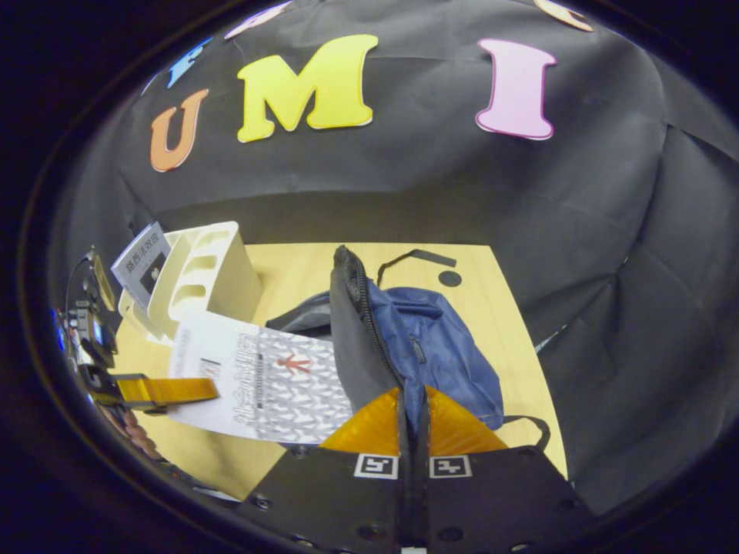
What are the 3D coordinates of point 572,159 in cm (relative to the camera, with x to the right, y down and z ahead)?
(44.8, -33.6, 39.0)

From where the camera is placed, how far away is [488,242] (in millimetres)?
641

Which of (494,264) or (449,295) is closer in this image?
(449,295)

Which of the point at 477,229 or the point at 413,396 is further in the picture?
the point at 477,229

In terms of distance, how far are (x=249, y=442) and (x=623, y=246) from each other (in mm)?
1050

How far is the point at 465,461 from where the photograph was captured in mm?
57

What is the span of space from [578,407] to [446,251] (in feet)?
2.469

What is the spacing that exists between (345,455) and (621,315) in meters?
0.826

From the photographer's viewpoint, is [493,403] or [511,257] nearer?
[493,403]

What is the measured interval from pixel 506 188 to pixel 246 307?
0.663 meters

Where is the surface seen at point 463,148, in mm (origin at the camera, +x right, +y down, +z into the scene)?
(184, -321, 453)

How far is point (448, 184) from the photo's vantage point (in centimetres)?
52.6

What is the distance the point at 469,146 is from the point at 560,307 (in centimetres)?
62.8

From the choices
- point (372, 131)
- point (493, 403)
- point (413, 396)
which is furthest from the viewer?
point (372, 131)

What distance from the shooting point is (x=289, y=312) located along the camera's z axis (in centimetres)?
48.1

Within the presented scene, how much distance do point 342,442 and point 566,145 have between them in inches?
26.80

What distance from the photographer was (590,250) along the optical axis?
511mm

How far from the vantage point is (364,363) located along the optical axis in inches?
6.04

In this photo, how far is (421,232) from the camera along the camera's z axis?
2.156 feet

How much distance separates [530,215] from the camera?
53.1cm

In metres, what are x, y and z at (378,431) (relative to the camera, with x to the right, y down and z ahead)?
(0.001, 0.073, 0.089)

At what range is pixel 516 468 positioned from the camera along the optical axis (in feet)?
0.155

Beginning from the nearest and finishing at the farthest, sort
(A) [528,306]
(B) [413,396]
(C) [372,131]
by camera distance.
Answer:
(B) [413,396]
(C) [372,131]
(A) [528,306]
